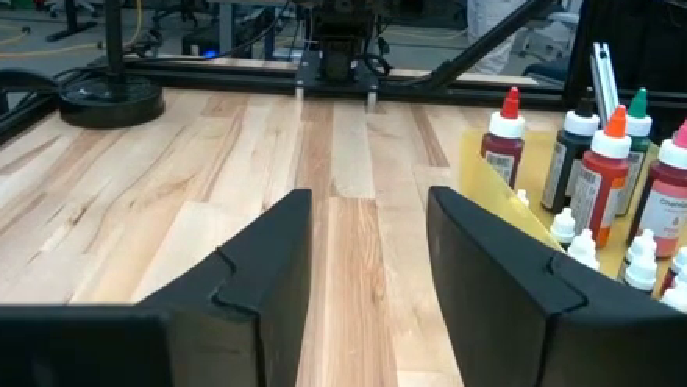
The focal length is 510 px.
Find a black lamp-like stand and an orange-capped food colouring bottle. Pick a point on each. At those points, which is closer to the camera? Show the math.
Black lamp-like stand: at (114, 99), depth ≈ 61.7 cm
Orange-capped food colouring bottle: at (600, 183), depth ≈ 41.0 cm
Depths: 41.0 < 61.7
Closer to the camera: orange-capped food colouring bottle
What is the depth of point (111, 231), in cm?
40.6
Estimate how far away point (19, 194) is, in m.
0.451
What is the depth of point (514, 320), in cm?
6.8
